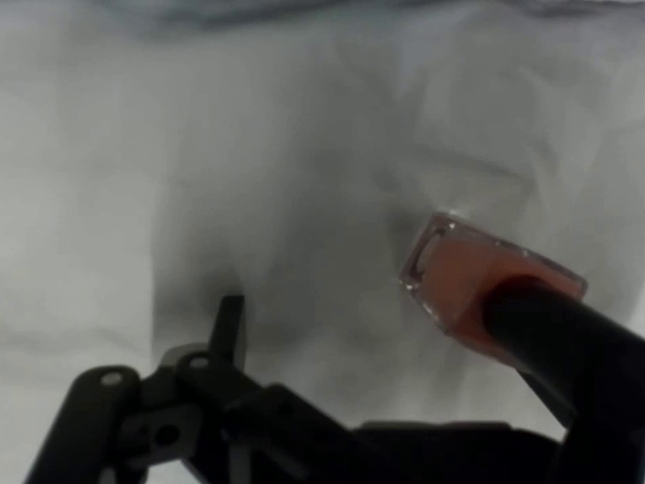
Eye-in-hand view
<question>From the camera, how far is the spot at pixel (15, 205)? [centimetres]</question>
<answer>14.0</answer>
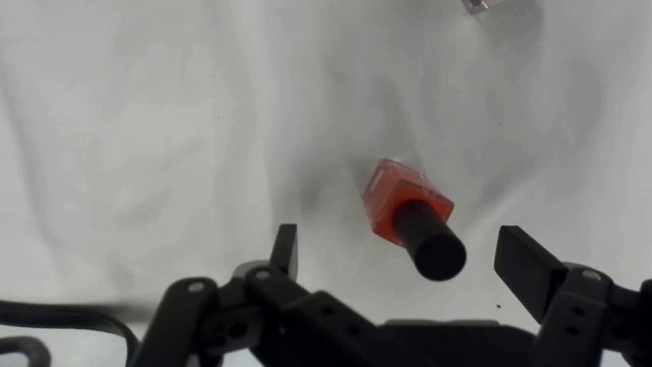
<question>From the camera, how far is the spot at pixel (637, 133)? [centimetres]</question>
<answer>19.4</answer>
